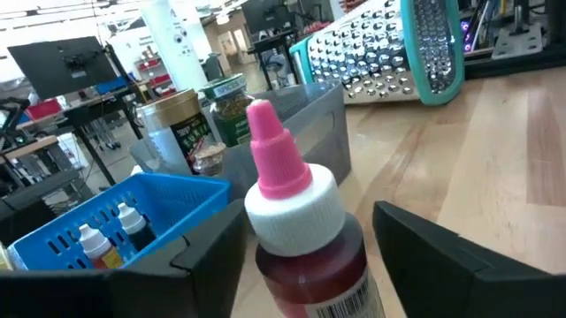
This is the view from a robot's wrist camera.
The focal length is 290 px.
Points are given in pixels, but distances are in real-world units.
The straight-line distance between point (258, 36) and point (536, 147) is 411.3 cm.
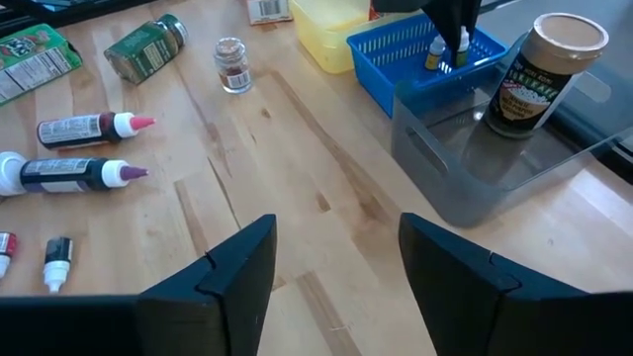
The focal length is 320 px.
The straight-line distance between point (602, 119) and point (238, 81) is 39.6 cm.
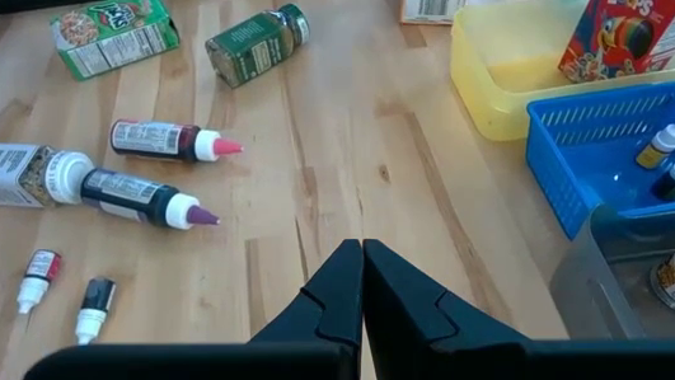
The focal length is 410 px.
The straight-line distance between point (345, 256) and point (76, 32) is 48.8 cm.
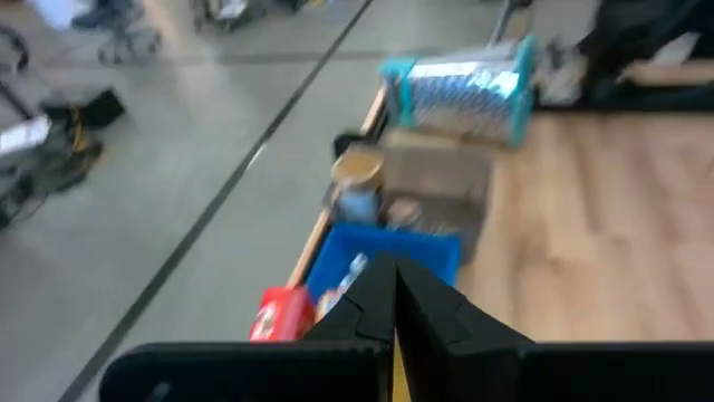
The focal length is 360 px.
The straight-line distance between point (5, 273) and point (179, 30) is 321.1 cm.
